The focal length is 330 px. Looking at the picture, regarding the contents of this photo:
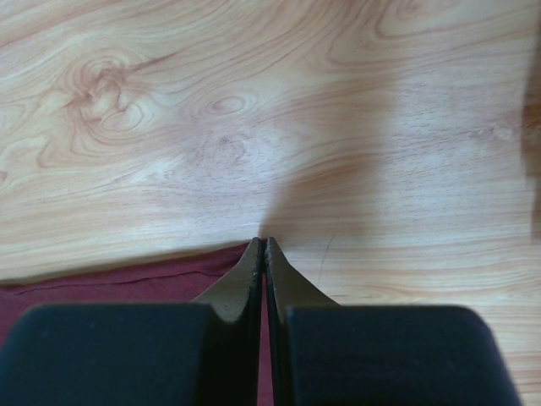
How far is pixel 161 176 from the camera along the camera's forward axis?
14.9 centimetres

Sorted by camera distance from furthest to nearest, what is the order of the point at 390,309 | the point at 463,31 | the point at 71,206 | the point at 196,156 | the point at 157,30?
the point at 71,206, the point at 196,156, the point at 157,30, the point at 463,31, the point at 390,309

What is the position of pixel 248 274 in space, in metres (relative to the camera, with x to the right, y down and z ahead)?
(-0.006, 0.022, 0.099)

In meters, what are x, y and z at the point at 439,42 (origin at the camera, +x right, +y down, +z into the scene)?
(0.054, -0.049, 0.101)

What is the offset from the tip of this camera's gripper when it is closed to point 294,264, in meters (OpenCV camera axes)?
(0.014, 0.009, 0.004)

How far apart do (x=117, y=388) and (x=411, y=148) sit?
115 millimetres

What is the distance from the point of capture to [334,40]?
108 millimetres

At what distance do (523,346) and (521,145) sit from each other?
9.4 centimetres

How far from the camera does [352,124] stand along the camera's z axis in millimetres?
119

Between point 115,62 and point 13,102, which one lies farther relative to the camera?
point 13,102

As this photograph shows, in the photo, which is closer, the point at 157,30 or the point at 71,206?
the point at 157,30

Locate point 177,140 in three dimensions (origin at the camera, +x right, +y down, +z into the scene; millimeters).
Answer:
(-38, -26, 139)

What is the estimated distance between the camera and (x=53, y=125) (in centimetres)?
15.1

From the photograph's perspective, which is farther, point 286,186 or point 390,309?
point 286,186

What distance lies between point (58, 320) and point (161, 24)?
116 millimetres

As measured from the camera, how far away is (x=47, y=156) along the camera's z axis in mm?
160

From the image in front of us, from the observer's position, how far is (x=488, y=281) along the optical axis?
133mm

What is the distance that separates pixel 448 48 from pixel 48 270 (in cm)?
23.5

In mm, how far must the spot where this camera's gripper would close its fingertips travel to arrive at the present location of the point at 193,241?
37

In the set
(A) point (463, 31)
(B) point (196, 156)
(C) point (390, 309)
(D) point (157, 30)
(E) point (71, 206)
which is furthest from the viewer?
(E) point (71, 206)

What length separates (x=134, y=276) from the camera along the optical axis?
17.9 cm

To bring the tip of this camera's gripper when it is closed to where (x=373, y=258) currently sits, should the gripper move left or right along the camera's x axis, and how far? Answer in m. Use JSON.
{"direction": "right", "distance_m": 0.047}

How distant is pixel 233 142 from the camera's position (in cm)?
13.3

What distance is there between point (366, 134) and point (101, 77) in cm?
10.9

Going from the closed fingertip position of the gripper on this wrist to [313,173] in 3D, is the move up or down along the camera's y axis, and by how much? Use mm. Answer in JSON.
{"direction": "up", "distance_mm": 31}

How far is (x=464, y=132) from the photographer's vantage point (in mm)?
110

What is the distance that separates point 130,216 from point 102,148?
36mm
